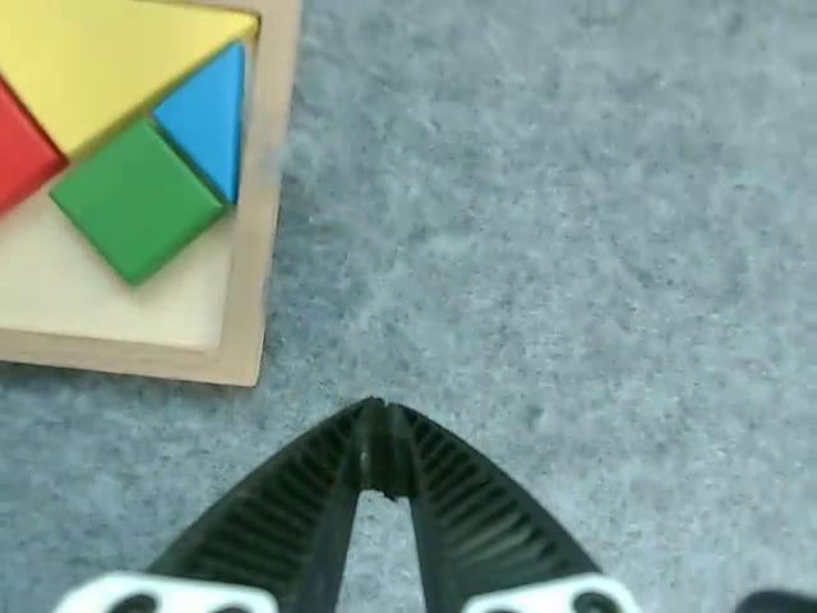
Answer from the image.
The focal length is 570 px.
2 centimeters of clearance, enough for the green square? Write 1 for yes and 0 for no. 0
